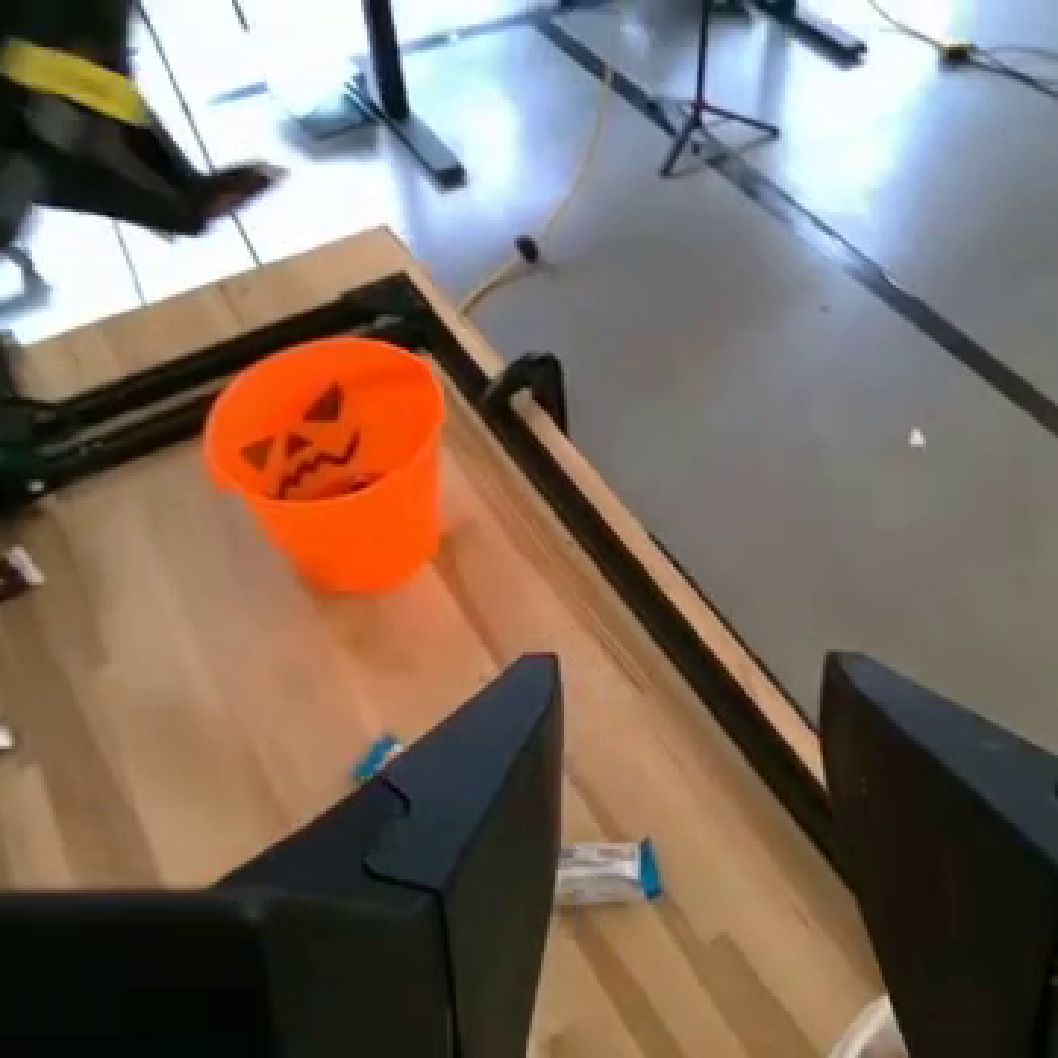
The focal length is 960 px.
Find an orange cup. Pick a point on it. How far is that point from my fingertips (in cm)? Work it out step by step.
Where the fingertips would meet: at (709, 690), depth ≈ 10.9 cm
Orange cup: at (324, 421), depth ≈ 67.1 cm
Ahead = object depth - fingertip depth = 67.1 - 10.9 = 56.2 cm
Right of the fingertips ≈ -21.6 cm
Down from the fingertips ≈ -9.4 cm
Total distance = √(ahead² + right² + down²) = √(56.2² + (-21.6)² + (-9.4)²) = 60.9 cm
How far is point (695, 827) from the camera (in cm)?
54.6
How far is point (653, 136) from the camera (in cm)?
270.2
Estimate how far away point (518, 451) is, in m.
0.727
